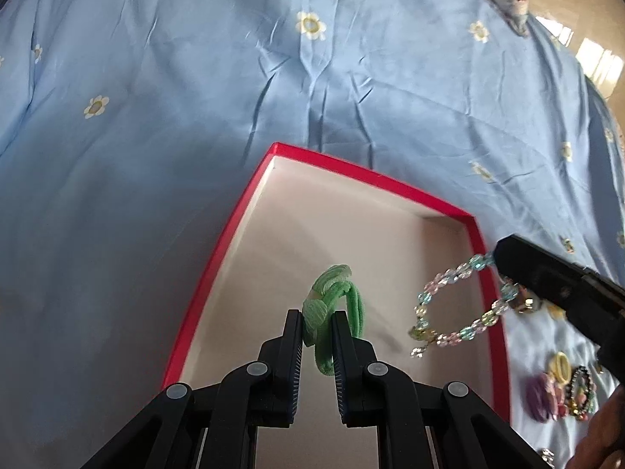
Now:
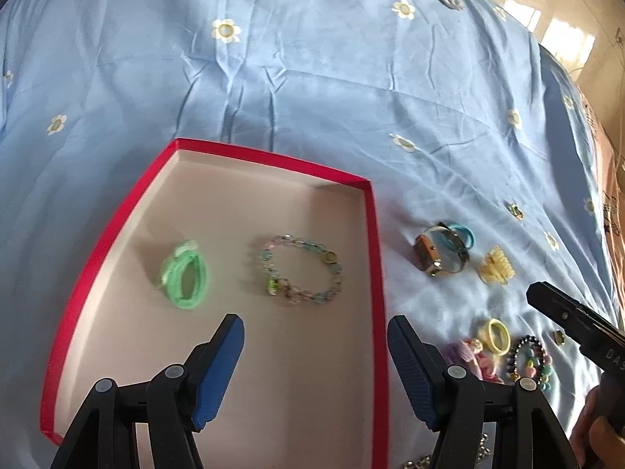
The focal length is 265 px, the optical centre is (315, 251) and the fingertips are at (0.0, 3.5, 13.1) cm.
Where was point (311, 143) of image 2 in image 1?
[411, 167]
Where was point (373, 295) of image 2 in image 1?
[490, 335]
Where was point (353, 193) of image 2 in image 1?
[455, 226]
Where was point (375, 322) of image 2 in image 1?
[493, 360]
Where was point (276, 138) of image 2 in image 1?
[376, 156]
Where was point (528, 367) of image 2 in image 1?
[580, 394]
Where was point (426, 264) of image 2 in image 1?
[517, 302]
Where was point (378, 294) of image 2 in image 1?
[496, 333]
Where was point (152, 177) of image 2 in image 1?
[255, 185]
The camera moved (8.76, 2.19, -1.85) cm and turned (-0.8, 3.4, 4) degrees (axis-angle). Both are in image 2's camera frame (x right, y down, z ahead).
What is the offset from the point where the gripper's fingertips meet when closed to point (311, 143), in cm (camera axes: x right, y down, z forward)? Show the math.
In image 1: (411, 167)
Lens distortion: too large to triangulate
Depth by eye ≈ 29.3 cm
Right of the camera ≈ -0.5 cm
Down from the camera ≈ -12.7 cm
From the fingertips = (right, down, depth) - fingertips = (-0.5, -12.7, 29.3) - (0.0, 3.5, 13.1) = (-0.5, -16.2, 16.2) cm
Between the fingers? no
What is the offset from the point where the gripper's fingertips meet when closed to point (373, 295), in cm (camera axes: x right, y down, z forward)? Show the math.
In image 1: (490, 335)
Lens distortion: too large to triangulate
Depth by eye ≈ 19.4 cm
Right of the camera = (x - centre x) · depth / focal length = (373 - 315) · 19.4 / 265 = 4.2 cm
Down from the camera = (y - centre y) · depth / focal length = (295 - 251) · 19.4 / 265 = 3.2 cm
From the fingertips = (right, down, depth) - fingertips = (4.2, 3.2, 19.4) - (0.0, 3.5, 13.1) = (4.2, -0.3, 6.3) cm
Between the fingers? no
